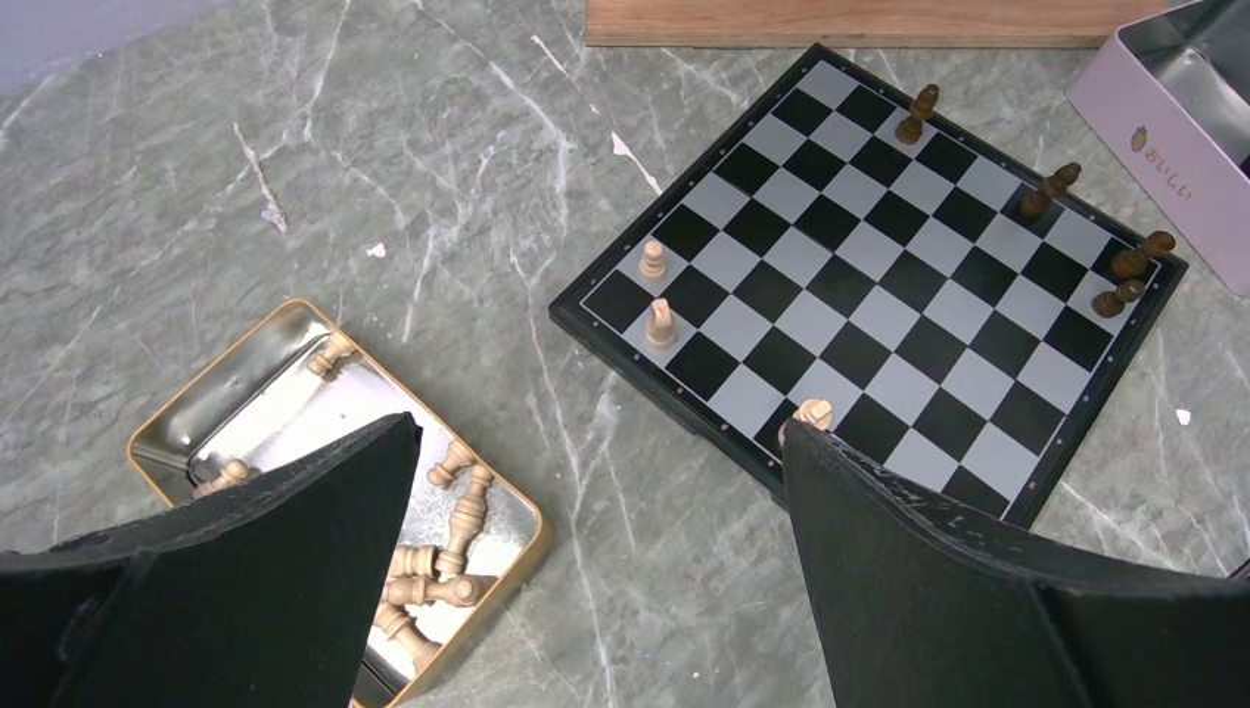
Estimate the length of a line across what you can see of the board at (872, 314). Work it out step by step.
True size: about 27.9 cm
Opposite edges: (667, 189), (1079, 440)
Size in pixels = sqrt((1079 - 667)^2 + (440 - 189)^2) = 482 px
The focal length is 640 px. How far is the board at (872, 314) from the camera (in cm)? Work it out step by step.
Depth = focal length * true size / size in pixels = 640 * 27.9 / 482 = 37.0 cm
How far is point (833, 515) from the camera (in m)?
0.11
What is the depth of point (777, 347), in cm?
36.9
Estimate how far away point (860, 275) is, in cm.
38.7
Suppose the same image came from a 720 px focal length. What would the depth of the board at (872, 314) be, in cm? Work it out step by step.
Depth = focal length * true size / size in pixels = 720 * 27.9 / 482 = 41.7 cm
